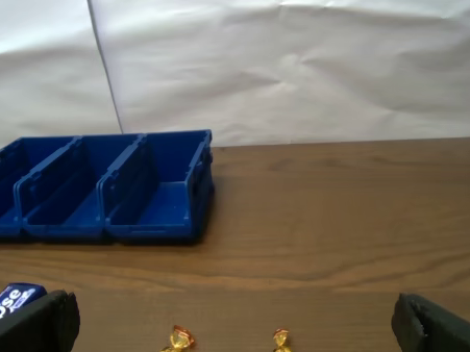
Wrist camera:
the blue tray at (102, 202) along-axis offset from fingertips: 24.1 cm
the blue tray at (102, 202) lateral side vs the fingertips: left
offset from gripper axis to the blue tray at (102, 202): left by 15.1 cm and down by 11.1 cm
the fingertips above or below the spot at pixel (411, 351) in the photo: above
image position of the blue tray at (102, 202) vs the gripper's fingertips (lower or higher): higher
